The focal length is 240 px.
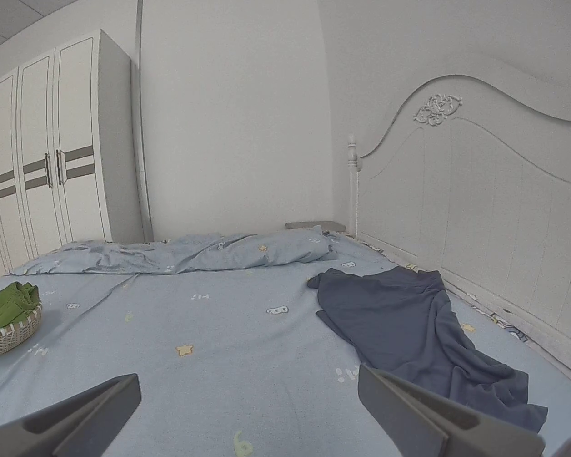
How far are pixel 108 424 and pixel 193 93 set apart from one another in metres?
2.110

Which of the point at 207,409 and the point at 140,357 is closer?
the point at 207,409

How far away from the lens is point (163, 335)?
41.8cm

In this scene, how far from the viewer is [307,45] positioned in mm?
1754

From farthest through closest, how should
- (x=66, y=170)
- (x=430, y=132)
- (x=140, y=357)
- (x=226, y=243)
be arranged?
(x=66, y=170), (x=226, y=243), (x=430, y=132), (x=140, y=357)

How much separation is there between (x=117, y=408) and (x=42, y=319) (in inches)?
27.66

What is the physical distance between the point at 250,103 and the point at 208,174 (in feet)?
2.171

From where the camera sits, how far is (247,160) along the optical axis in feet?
6.025

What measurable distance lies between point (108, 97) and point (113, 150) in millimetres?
380

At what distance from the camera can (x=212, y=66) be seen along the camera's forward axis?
5.476 feet

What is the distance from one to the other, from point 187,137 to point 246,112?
1.665 ft

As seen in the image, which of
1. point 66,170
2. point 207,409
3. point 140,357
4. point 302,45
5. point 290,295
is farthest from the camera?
point 302,45

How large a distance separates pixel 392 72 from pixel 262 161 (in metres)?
1.160

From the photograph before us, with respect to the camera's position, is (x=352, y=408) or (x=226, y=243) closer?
(x=352, y=408)

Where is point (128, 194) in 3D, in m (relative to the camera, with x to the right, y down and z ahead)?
(-1.170, -0.288, 1.535)

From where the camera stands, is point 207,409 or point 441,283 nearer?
point 207,409

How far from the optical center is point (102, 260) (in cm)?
81.8

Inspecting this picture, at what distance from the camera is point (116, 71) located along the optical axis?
1.305 metres

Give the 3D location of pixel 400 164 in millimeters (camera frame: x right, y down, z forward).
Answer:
(474, -268, 937)

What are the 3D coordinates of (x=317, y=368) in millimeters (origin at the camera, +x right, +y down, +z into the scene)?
(60, 229, 353)

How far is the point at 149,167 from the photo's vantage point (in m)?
1.708

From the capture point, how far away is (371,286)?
0.649m

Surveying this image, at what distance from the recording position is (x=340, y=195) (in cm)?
178.4
